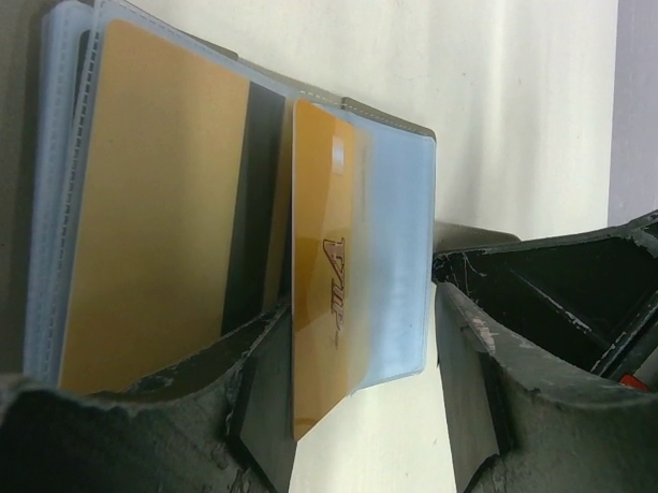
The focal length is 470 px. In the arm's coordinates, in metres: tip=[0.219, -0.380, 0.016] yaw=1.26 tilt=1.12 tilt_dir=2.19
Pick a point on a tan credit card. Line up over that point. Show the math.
Tan credit card: at (330, 323)
Where the gripper would land: (355, 292)
Gap right in the image ≈ -0.016 m
Gap up in the image ≈ -0.006 m
Image right, in the arm's axes = (cos(yaw), sin(yaw)) = (cos(1.26), sin(1.26)) = (0.306, 0.952)
Image up, in the arm's axes = (-sin(yaw), cos(yaw)) = (-0.952, 0.306)
Move = gap right × image right + gap up × image up = -0.016 × (0.306, 0.952) + (-0.006) × (-0.952, 0.306) = (0.001, -0.017) m
Target = tip + move = (0.219, -0.380) + (0.001, -0.017) = (0.220, -0.397) m
Length of the move = √(0.001² + (-0.017)²) = 0.017 m
Lined up to begin with (within 0.02 m)? 0.017 < 0.02, so yes
